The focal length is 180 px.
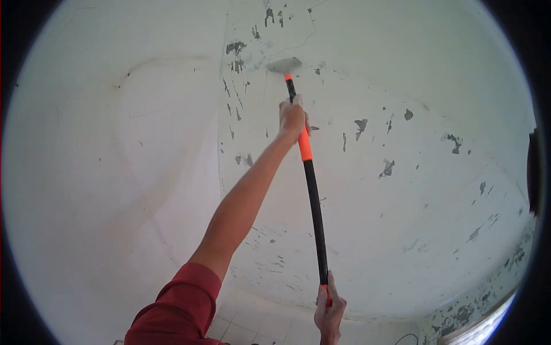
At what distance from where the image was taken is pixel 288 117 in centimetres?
37.9

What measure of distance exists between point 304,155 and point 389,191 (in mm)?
394

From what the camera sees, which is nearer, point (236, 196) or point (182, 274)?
point (182, 274)

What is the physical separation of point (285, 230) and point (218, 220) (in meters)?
0.574

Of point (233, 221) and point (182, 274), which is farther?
point (233, 221)

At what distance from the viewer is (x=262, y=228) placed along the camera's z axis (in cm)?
88.4

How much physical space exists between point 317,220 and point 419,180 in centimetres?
44.9

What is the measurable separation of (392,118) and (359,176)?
0.227 meters

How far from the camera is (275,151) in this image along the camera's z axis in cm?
35.9

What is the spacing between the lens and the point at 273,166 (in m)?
0.363

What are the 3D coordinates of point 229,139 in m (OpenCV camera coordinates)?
(-0.162, -0.130, 0.656)

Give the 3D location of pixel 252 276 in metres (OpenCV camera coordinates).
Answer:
(-0.165, 0.881, 1.321)

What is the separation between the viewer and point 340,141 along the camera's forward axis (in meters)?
0.522

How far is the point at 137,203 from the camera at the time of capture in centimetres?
36.9

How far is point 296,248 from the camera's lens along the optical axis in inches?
34.49

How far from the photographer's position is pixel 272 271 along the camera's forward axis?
3.752ft

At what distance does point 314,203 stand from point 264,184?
12.2 centimetres

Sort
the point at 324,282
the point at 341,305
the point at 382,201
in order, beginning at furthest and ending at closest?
the point at 382,201 → the point at 324,282 → the point at 341,305

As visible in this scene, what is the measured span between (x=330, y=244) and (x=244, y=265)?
0.791 metres

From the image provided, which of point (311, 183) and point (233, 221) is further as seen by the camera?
point (311, 183)

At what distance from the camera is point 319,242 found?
1.186ft

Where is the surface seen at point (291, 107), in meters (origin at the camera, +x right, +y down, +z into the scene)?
(0.043, -0.147, 0.380)

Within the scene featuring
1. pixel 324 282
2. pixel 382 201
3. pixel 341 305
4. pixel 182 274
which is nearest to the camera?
pixel 182 274
